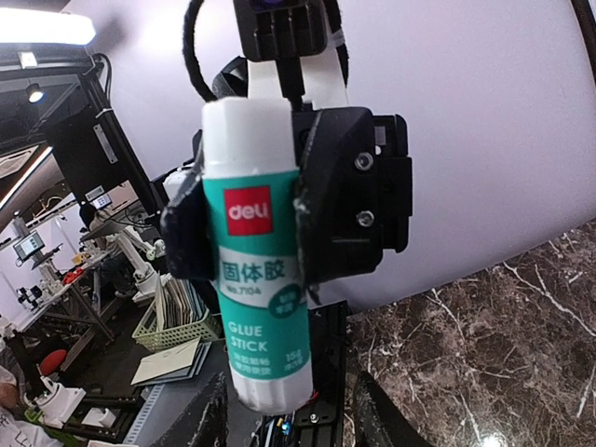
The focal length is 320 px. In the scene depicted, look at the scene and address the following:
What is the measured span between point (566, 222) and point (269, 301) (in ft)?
2.544

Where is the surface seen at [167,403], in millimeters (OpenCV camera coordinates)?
(-277, 407, 609)

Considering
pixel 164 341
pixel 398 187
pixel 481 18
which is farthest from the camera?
pixel 164 341

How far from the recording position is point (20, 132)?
9.600 ft

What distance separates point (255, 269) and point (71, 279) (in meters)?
3.525

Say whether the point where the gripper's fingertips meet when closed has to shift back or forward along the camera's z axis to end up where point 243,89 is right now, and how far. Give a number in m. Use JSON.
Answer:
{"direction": "forward", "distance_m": 0.107}

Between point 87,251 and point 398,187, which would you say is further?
point 87,251

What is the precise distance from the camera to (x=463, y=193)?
0.555 meters

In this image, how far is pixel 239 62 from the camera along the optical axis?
0.203 metres

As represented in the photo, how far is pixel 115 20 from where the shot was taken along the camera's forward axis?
50.6cm

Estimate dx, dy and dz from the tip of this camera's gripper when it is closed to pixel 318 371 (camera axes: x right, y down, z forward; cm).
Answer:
(4.6, 18.7, 38.8)

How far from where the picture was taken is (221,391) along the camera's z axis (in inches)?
3.23

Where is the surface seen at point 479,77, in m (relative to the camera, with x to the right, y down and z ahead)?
(0.346, -0.266, 0.469)

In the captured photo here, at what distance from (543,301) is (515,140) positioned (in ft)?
1.003

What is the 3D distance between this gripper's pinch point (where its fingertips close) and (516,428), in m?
0.390

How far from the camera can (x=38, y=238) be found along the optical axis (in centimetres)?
255.6

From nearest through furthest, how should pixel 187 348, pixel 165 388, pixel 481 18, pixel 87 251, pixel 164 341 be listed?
pixel 481 18 < pixel 165 388 < pixel 187 348 < pixel 164 341 < pixel 87 251

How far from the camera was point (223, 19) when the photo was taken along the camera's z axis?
0.489 meters

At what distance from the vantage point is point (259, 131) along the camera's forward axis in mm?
61

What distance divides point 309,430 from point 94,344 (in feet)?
11.105

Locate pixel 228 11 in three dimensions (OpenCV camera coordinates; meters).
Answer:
(-0.110, -0.384, 0.483)

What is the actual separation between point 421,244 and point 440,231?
48mm

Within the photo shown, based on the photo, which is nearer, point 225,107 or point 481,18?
point 225,107

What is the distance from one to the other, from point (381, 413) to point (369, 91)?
1.772ft

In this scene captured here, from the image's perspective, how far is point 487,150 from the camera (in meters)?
0.516

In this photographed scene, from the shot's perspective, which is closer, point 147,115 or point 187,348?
point 147,115

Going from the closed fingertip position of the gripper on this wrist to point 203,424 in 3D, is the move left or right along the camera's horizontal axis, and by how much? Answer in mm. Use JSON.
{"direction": "left", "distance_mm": 21}
